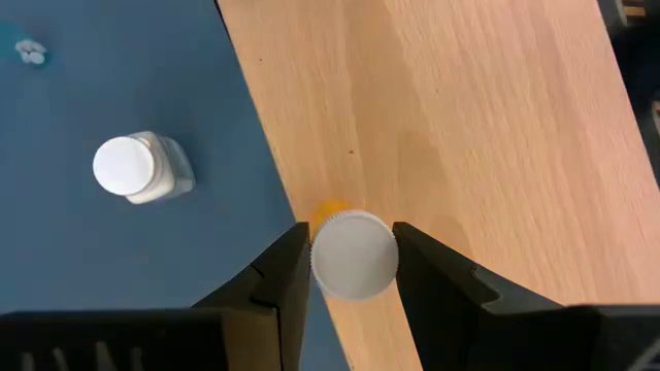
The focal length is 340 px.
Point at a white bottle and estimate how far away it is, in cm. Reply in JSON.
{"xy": [142, 170], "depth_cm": 22.0}
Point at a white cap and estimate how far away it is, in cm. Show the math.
Position in the image: (354, 246)
Edge pixels: (354, 210), (354, 299)
Apparent size = 299 - 210 = 89 px
Real size ≈ 2.5 cm
Depth = focal length * real size / apparent size = 340 * 2.5 / 89 = 9.6 cm
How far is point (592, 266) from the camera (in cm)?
18.2
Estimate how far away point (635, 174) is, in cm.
18.4
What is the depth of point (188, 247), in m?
0.301
